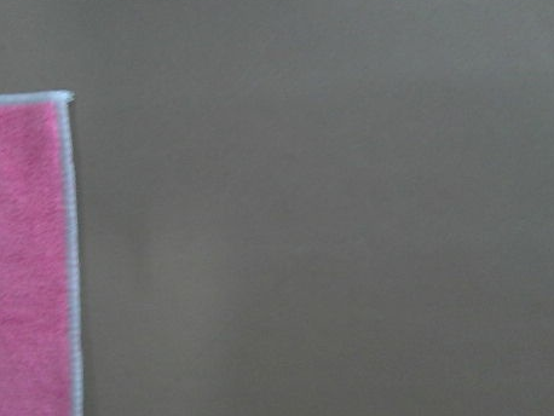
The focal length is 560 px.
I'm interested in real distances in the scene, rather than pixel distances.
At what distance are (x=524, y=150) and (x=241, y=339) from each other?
0.537 feet

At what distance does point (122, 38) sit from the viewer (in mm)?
291

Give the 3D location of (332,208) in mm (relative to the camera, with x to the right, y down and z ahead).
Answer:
(27, 0, 278)

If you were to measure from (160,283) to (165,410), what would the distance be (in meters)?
0.066

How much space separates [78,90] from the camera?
11.54 inches

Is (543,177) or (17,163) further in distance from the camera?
(17,163)

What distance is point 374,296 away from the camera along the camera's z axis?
275 mm

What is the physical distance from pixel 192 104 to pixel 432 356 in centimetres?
17.2

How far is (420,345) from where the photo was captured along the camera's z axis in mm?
273

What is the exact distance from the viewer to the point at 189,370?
285 millimetres

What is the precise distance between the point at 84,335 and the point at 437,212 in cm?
19.1

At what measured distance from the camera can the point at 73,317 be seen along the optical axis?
0.290m

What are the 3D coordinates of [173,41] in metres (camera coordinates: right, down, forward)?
(-0.053, -0.085, 0.288)

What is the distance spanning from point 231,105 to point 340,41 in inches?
2.44

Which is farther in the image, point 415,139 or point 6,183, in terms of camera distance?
point 6,183

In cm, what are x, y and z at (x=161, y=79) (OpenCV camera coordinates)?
(-6.0, -6.7, 28.8)

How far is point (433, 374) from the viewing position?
27.2 cm

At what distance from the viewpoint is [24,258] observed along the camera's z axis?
293 millimetres

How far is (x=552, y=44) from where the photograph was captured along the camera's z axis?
26.6 centimetres

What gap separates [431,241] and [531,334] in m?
0.063

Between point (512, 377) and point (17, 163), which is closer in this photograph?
point (512, 377)
